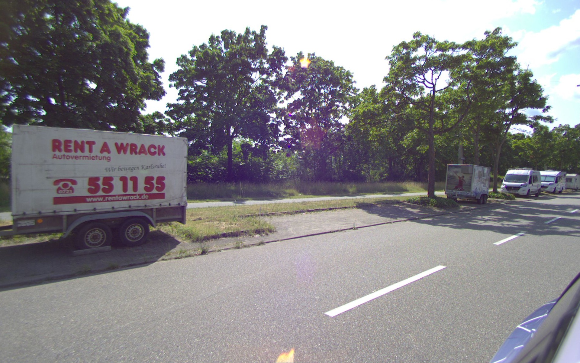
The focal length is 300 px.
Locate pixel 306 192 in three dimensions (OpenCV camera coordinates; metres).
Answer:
(1.39, 0.93, 20.12)

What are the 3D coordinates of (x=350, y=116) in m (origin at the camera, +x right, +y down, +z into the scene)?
(3.83, -3.49, 17.78)

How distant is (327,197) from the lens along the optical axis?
18209mm

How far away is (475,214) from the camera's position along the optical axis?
13639mm

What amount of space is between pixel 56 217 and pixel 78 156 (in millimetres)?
1141

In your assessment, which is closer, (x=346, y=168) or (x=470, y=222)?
(x=470, y=222)

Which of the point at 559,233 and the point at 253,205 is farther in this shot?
the point at 253,205

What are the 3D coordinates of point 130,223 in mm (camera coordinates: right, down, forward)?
(-3168, 895, 6125)

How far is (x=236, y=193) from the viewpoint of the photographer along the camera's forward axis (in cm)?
1738

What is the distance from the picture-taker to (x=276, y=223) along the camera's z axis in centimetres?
940

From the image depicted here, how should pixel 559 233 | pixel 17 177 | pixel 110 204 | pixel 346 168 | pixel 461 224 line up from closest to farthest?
pixel 17 177
pixel 110 204
pixel 559 233
pixel 461 224
pixel 346 168

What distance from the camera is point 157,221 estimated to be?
6757 mm

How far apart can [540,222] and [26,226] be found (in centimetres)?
1510

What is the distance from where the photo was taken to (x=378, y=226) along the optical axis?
9770 millimetres

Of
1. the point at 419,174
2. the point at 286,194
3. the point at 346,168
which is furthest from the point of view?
the point at 419,174

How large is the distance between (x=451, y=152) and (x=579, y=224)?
38.0 metres

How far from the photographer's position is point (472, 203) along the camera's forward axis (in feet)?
59.1

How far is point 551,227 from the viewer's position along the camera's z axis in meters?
9.76

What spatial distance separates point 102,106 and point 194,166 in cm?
1101

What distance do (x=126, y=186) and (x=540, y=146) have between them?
131 feet

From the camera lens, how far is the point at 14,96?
13009mm

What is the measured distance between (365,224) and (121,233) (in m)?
7.01

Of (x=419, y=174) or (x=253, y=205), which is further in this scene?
(x=419, y=174)
